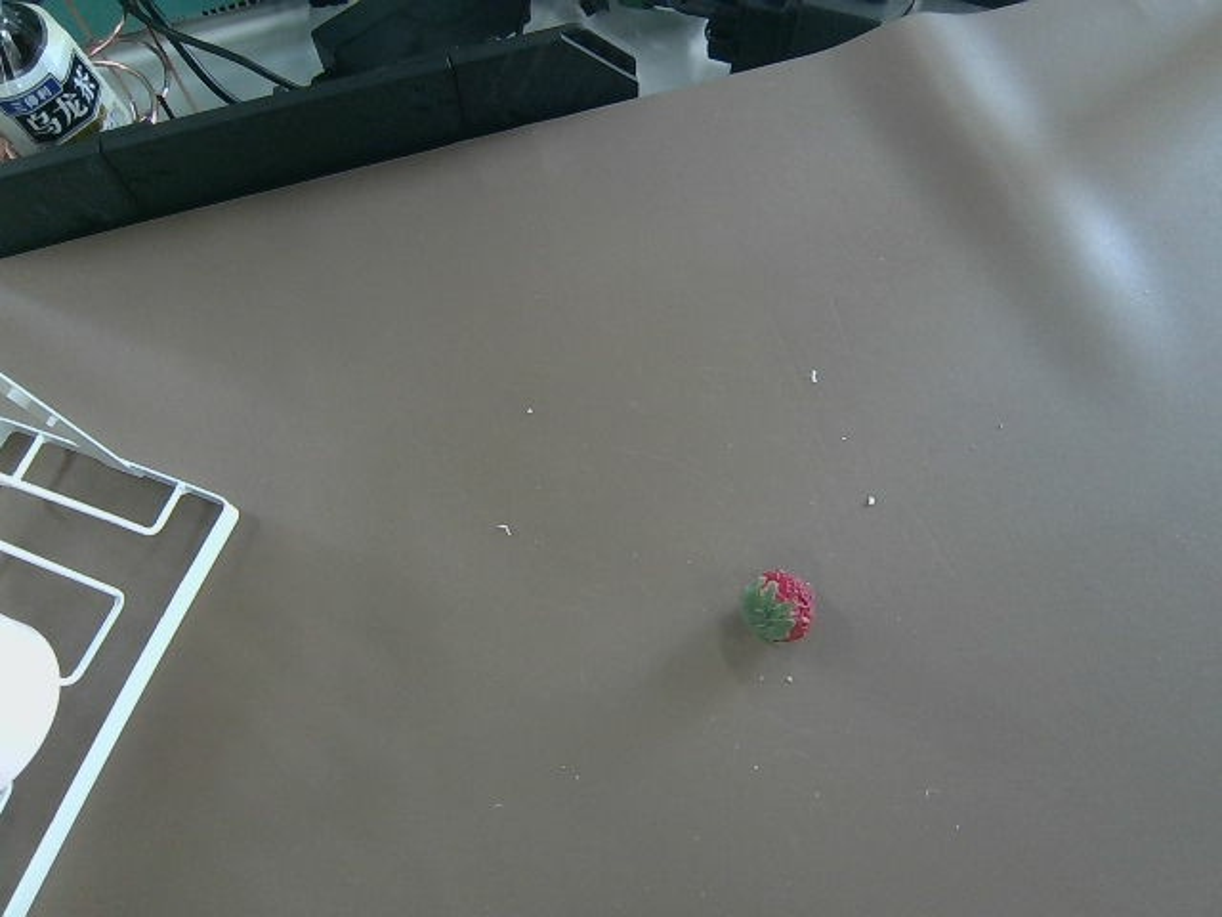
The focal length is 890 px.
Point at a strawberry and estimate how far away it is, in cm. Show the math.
Position in the image: (778, 602)
Opposite edges: (743, 605), (814, 605)
Apparent size = 814 - 743 = 71 px
Physical size ~ 3.0 cm
Distance from the camera = focal length * physical size / apparent size = 890 * 3.0 / 71 = 37.6 cm
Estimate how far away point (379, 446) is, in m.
0.442
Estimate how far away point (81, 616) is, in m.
0.408
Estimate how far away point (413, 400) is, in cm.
45.1
